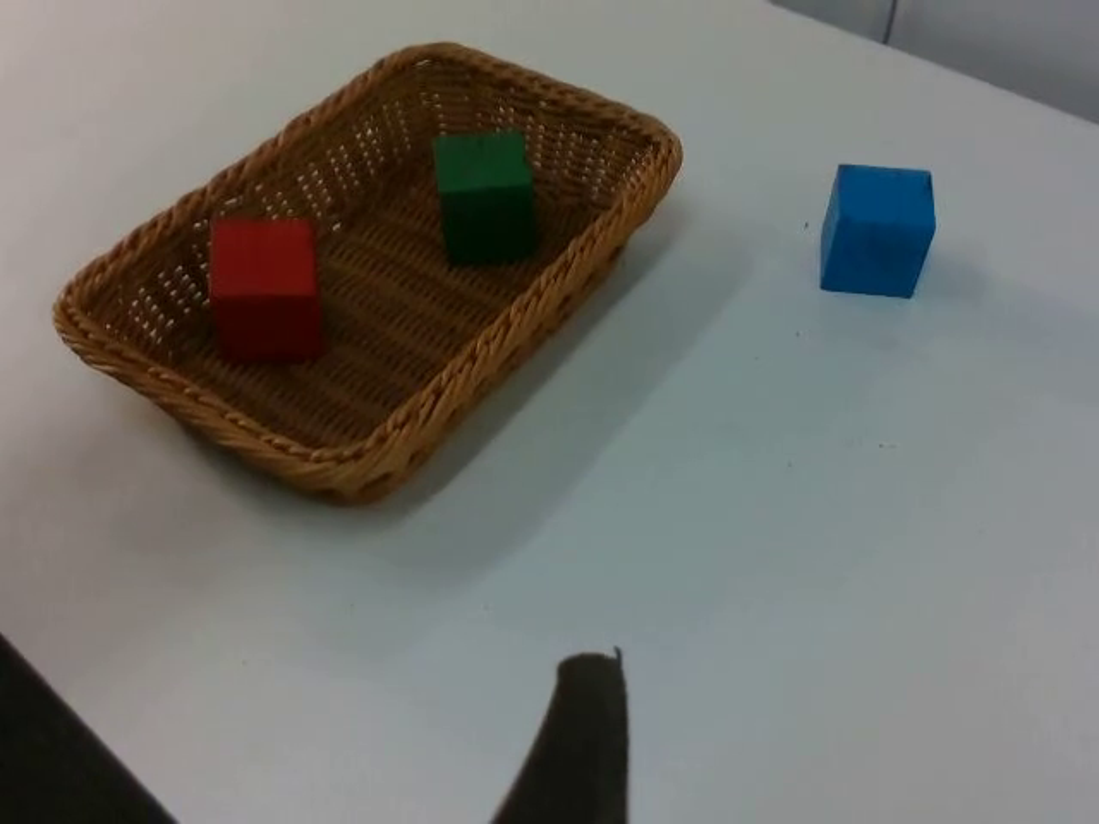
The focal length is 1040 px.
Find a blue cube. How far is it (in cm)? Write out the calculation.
Pixel: (880, 222)
Endpoints: (872, 294), (883, 168)
Apparent size = sqrt((883 - 872)^2 + (294 - 168)^2) = 126 px
Real size ≈ 6.7 cm
Distance = focal length * real size / apparent size = 1040 * 6.7 / 126 = 55.3 cm
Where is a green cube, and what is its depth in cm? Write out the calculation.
Pixel: (483, 170)
Endpoints: (480, 135), (492, 263)
Apparent size = sqrt((492 - 480)^2 + (263 - 135)^2) = 129 px
Real size ≈ 6.8 cm
Distance = focal length * real size / apparent size = 1040 * 6.8 / 129 = 54.8 cm
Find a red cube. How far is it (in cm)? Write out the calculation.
Pixel: (265, 296)
Endpoints: (266, 220), (266, 361)
Apparent size = 361 - 220 = 141 px
Real size ≈ 6.9 cm
Distance = focal length * real size / apparent size = 1040 * 6.9 / 141 = 50.9 cm
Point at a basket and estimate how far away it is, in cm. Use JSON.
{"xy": [425, 333], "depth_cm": 54.5}
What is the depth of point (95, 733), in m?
0.411
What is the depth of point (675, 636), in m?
0.439
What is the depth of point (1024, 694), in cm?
42.2
